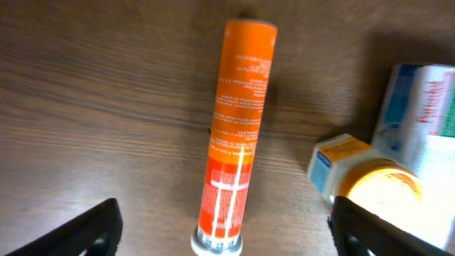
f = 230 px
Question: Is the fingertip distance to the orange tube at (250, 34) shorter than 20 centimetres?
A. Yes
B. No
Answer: A

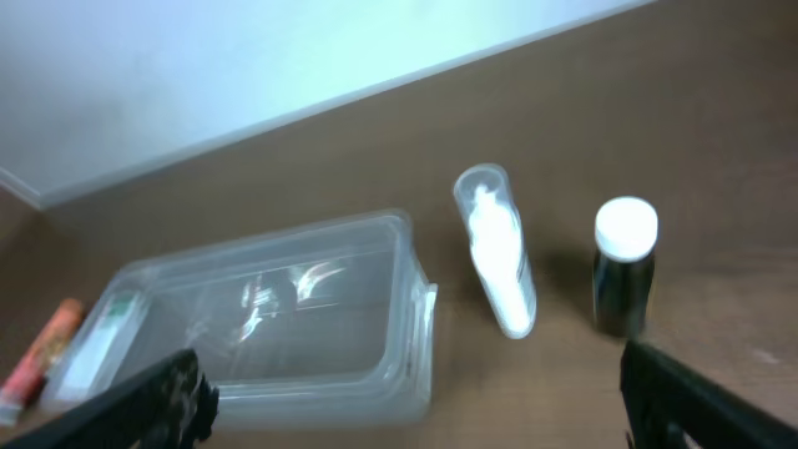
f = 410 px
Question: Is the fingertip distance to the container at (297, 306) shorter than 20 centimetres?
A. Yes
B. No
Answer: B

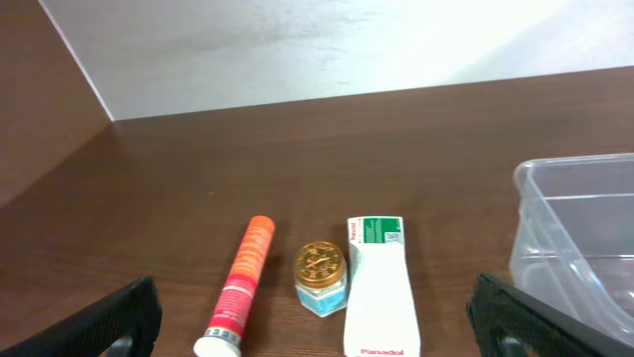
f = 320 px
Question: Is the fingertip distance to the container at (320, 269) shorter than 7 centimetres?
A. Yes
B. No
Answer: B

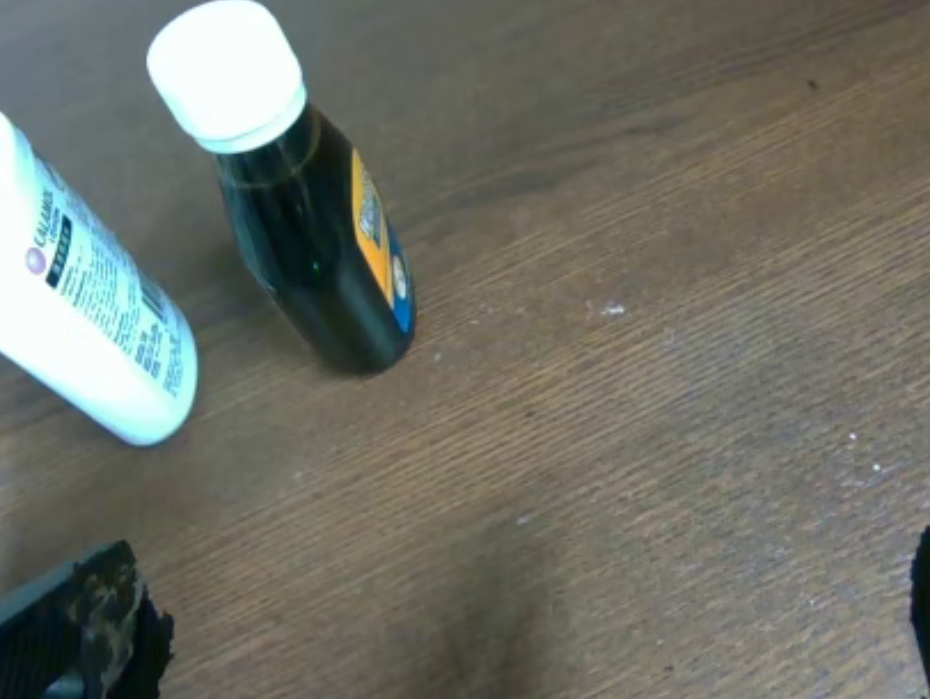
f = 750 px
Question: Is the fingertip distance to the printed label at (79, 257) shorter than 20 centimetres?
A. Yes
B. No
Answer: A

